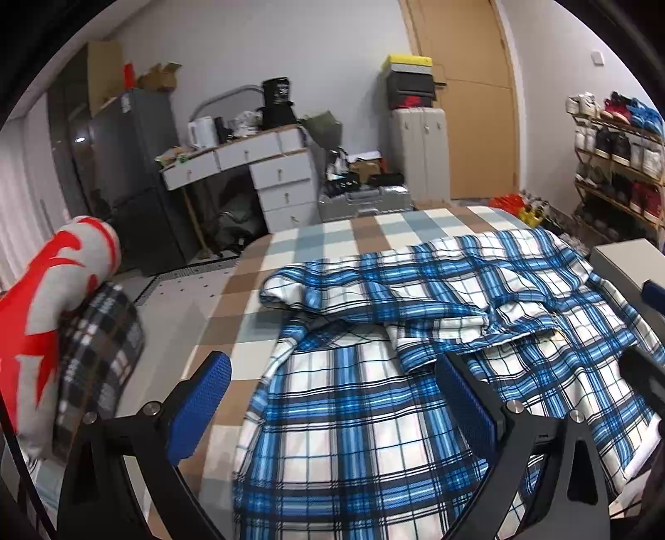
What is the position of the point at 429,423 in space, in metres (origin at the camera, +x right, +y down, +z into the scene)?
(0.087, 0.126, 0.196)

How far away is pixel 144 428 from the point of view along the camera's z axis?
2.06 inches

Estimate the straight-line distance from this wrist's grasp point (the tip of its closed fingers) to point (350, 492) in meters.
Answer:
0.136

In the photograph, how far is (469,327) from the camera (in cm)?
26.6

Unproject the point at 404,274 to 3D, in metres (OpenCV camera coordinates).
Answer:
(0.098, -0.013, 0.343)

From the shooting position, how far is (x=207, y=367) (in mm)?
88

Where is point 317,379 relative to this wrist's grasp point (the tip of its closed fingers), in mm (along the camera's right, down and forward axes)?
(-16, 66, 129)

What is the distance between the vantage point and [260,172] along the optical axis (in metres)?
1.275

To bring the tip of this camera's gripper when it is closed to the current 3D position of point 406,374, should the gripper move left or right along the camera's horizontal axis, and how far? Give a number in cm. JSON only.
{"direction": "right", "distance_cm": 7.6}

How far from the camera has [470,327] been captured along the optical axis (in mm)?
266

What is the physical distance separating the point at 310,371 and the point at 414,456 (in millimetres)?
143

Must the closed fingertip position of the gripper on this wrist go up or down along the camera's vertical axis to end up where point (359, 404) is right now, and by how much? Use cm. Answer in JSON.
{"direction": "down", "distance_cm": 8.1}

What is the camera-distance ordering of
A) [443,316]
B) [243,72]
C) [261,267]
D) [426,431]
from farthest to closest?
[243,72], [261,267], [443,316], [426,431]

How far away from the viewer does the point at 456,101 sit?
1324mm

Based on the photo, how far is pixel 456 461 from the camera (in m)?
0.159

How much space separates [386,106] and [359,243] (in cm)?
149.4

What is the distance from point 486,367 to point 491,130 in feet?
6.637

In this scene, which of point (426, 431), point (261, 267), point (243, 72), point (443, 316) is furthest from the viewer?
point (243, 72)

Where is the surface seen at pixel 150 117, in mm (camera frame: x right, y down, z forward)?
(-1199, -1101, 1088)

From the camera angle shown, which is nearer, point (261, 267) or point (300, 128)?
point (261, 267)

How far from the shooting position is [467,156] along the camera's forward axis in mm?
1570

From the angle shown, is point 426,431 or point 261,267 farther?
point 261,267

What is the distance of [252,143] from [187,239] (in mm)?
851

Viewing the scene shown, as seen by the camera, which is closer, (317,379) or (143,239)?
(317,379)

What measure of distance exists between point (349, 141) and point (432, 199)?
71.8 centimetres

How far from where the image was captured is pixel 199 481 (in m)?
0.168

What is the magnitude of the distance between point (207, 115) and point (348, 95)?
0.980 metres
